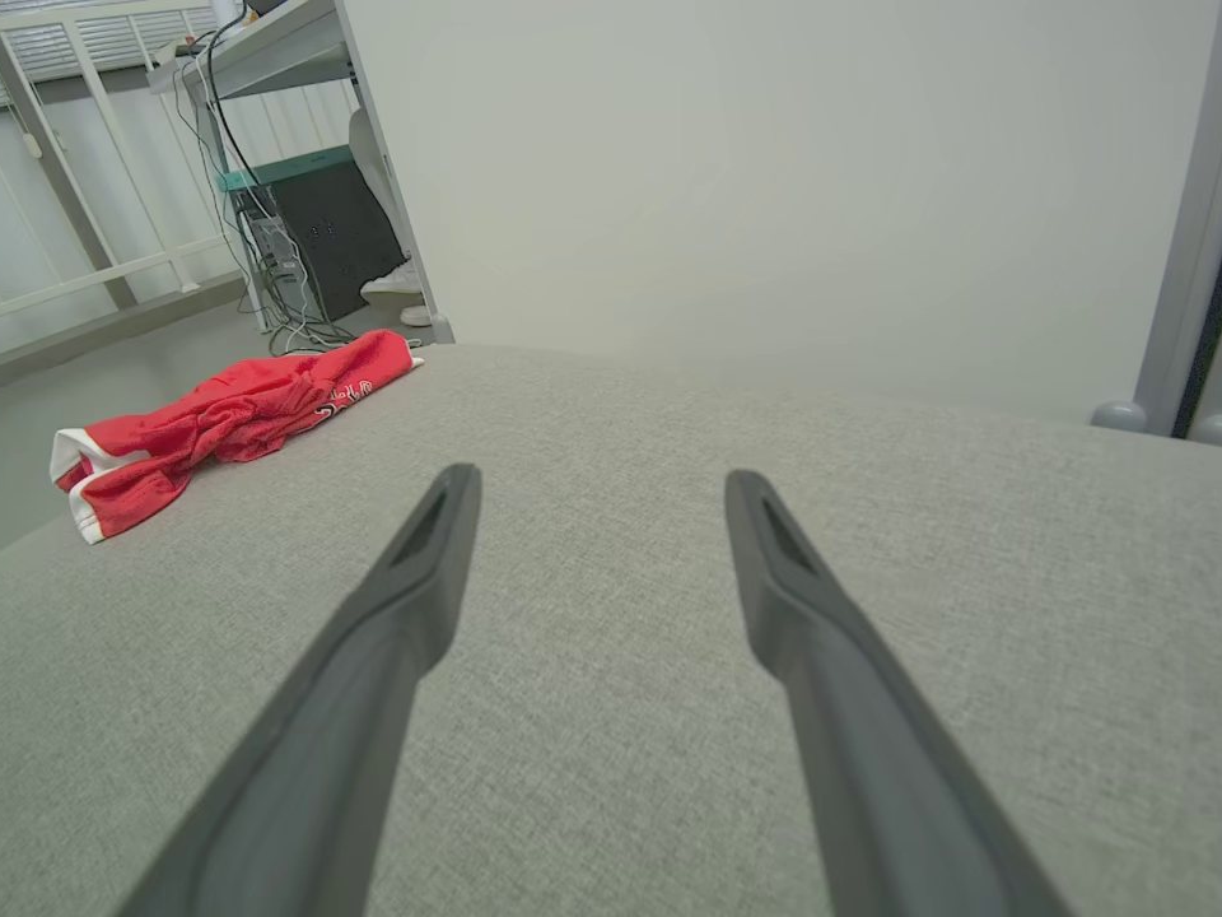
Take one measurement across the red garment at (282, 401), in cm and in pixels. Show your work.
Physical size ≈ 25.8 cm
Edges: (65, 491), (409, 350)
Size in pixels = √((409 − 65)² + (491 − 350)²) = 372 px
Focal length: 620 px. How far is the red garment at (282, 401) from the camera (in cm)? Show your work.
Distance from the camera = focal length × physical size / size in pixels = 620 × 25.8 / 372 = 43.0 cm
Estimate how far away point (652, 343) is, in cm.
82.1
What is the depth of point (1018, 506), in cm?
24.8
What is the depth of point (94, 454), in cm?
38.6
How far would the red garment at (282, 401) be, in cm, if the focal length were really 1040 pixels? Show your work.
Distance from the camera = focal length × physical size / size in pixels = 1040 × 25.8 / 372 = 72.1 cm
